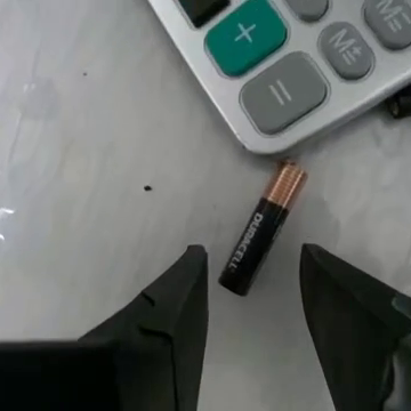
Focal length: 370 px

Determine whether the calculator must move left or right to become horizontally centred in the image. left
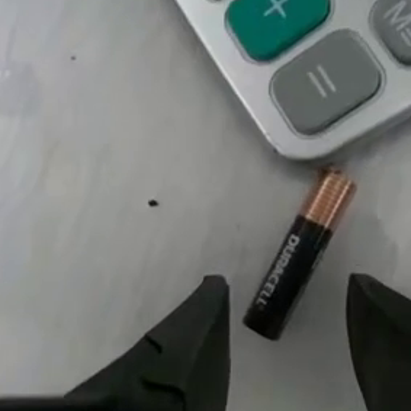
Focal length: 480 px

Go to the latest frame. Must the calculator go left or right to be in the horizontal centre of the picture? left
